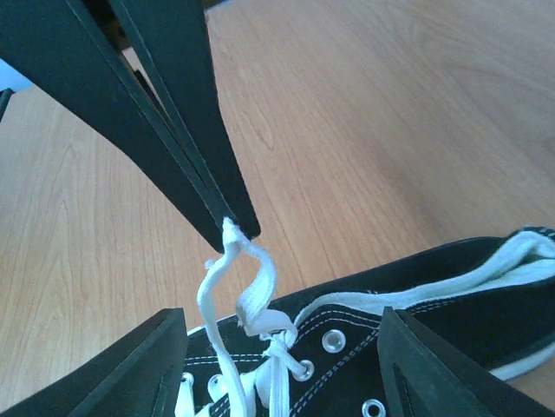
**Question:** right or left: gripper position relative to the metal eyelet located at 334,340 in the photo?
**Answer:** left

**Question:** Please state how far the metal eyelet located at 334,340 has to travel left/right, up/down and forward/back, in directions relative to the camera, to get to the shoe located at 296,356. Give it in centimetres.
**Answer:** left by 1.5; down by 0.6; forward by 0.1

